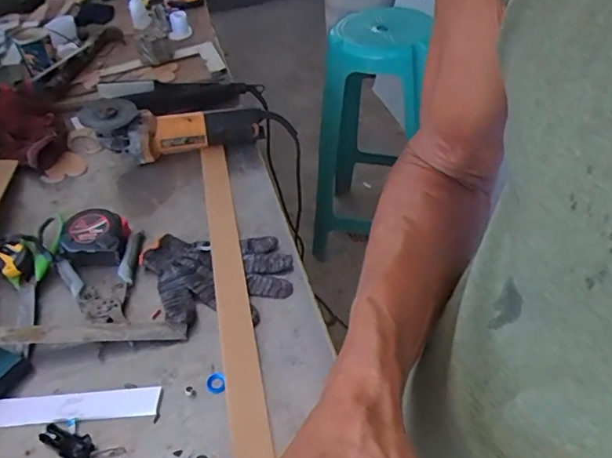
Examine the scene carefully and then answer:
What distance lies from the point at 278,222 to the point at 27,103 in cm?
56.6

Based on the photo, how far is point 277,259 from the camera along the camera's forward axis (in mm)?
679

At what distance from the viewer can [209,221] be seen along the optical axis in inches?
28.55

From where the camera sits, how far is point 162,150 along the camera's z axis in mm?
858

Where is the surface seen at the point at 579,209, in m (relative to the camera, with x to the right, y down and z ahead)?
(0.108, -0.008, 0.212)

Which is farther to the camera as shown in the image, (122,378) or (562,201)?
(122,378)

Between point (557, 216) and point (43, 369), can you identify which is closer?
point (557, 216)

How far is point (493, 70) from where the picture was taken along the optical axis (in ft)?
0.963

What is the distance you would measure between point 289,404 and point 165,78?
0.741 meters

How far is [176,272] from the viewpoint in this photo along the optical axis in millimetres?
654

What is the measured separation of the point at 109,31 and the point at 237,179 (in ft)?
2.019

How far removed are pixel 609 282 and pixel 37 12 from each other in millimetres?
1452

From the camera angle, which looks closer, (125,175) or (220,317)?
(220,317)

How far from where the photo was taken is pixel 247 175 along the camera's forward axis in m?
0.837

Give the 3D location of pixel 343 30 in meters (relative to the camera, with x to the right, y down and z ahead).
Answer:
(0.096, -0.516, 1.373)

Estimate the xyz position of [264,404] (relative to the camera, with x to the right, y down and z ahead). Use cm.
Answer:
(-4.3, 18.2, 54.0)

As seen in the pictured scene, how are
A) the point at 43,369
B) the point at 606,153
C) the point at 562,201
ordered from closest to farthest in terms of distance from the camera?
the point at 606,153, the point at 562,201, the point at 43,369

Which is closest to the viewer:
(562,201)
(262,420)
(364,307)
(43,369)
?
(562,201)

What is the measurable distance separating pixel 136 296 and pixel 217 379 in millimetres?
170

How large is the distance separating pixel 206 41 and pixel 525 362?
1.063 m

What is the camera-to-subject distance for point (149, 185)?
0.821 metres

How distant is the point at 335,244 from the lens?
1734 millimetres

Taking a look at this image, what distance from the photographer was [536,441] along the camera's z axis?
0.784 ft
